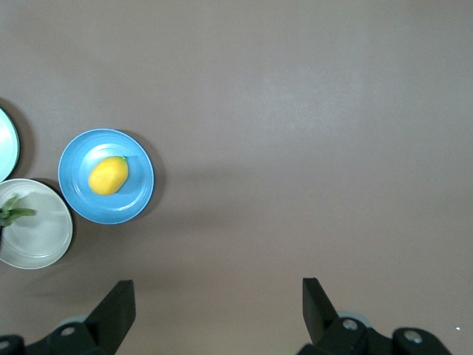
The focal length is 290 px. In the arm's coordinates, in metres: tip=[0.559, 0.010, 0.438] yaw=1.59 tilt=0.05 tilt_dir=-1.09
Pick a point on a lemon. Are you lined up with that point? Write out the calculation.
Lemon: pixel (109, 174)
Where the gripper would land: (240, 179)
Gap right in the image ~ -0.242 m
Gap up in the image ~ 0.018 m
Image right, in the arm's axes = (cos(yaw), sin(yaw)) = (cos(1.59), sin(1.59)) = (-0.019, 1.000)
Image up, in the arm's axes = (-sin(yaw), cos(yaw)) = (-1.000, -0.019)
Move = gap right * image right + gap up * image up = -0.242 * (-0.019, 1.000) + 0.018 * (-1.000, -0.019) = (-0.013, -0.242) m
New position = tip + move = (0.559, 0.010) + (-0.013, -0.242) = (0.546, -0.232) m
Distance to move = sqrt((-0.013)**2 + (-0.242)**2) = 0.242 m
Lined up (within 0.02 m)? 0.242 >= 0.02, so no
